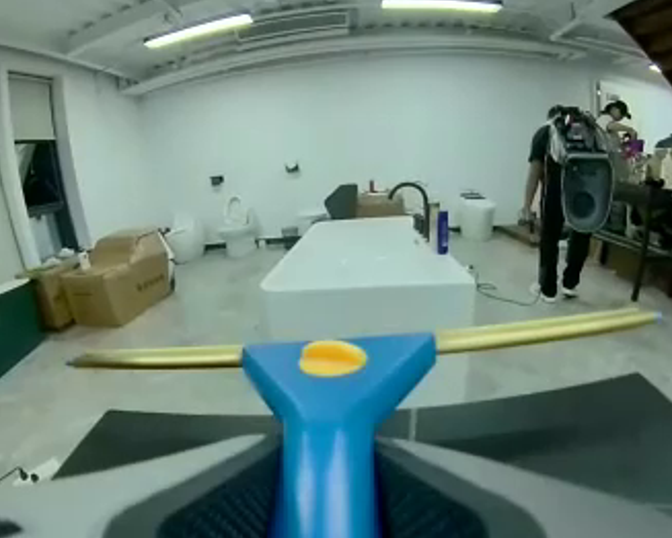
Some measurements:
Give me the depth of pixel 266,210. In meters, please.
4.297
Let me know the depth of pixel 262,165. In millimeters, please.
4095
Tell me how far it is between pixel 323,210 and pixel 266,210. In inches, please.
34.9
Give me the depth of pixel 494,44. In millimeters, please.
3128
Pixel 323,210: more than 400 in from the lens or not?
No.
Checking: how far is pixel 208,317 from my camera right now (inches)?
90.1
